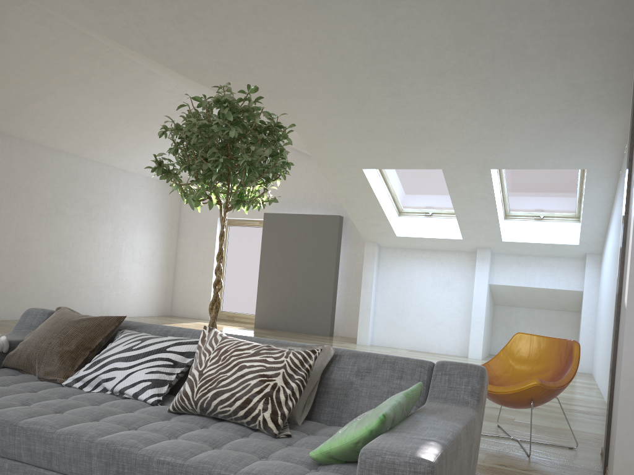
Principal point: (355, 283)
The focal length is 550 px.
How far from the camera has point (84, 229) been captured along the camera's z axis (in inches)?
376

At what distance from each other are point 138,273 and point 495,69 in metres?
8.19

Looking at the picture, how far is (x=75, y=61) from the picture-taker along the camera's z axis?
22.8 feet

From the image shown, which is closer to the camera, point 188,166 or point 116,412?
point 116,412

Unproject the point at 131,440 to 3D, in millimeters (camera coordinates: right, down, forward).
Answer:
(-712, 500, 1750)

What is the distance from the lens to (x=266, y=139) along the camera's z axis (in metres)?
3.10

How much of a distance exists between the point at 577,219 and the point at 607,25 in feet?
12.2

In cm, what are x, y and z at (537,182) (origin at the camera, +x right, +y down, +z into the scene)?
(240, -133, 723)

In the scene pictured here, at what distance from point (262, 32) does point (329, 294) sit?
554 cm

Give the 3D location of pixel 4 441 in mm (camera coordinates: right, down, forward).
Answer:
(-1212, 547, 1897)

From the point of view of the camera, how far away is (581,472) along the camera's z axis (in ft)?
10.4

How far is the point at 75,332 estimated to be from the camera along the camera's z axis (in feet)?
8.54

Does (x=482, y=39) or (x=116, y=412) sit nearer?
(x=116, y=412)

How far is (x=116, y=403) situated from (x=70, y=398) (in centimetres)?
22

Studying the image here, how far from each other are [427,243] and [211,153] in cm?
611

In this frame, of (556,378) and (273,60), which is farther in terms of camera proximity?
(273,60)

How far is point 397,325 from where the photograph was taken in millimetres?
9087

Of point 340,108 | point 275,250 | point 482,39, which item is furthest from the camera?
point 275,250

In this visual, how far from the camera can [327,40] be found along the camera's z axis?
17.0 feet

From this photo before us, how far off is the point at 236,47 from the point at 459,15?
228cm

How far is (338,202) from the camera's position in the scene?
10470 millimetres

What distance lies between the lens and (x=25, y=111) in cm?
770

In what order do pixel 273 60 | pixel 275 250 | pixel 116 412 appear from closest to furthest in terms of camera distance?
1. pixel 116 412
2. pixel 273 60
3. pixel 275 250
